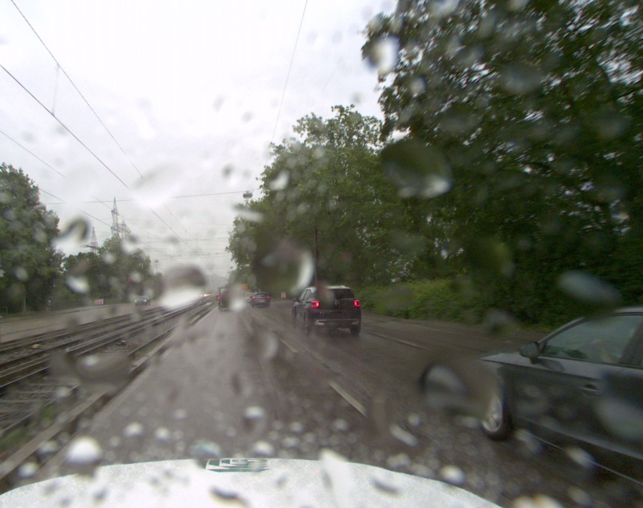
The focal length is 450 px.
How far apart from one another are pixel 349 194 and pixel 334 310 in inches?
810

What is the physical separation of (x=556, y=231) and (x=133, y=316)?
97.3ft

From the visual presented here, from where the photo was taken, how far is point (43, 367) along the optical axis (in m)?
10.1

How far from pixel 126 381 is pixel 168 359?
2.84 metres

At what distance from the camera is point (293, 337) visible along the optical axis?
14325 millimetres

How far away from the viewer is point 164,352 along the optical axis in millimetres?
10778

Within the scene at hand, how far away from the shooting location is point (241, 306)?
3472 centimetres

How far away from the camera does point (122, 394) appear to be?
6152 millimetres

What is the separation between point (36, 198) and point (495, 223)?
154 feet

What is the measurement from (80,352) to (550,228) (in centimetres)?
1379

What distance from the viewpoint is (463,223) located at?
1986 cm

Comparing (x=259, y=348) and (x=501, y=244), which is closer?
(x=259, y=348)

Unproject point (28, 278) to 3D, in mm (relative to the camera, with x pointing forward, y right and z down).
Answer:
(40767, -30111, 2362)

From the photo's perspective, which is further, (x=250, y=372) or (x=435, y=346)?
(x=435, y=346)

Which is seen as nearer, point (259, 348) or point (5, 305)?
point (259, 348)

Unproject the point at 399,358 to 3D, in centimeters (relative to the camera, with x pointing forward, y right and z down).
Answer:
(1006, 154, 223)

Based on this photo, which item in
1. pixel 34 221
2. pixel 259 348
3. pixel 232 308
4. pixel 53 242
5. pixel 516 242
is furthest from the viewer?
pixel 53 242

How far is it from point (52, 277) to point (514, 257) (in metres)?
48.7

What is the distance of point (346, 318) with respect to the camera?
14.1 meters

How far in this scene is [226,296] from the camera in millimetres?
34621

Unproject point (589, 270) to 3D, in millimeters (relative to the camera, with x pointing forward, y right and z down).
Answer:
(12775, 6333, 491)

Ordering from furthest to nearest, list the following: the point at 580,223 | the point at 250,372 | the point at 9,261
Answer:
the point at 9,261 > the point at 580,223 > the point at 250,372

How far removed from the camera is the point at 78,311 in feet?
157
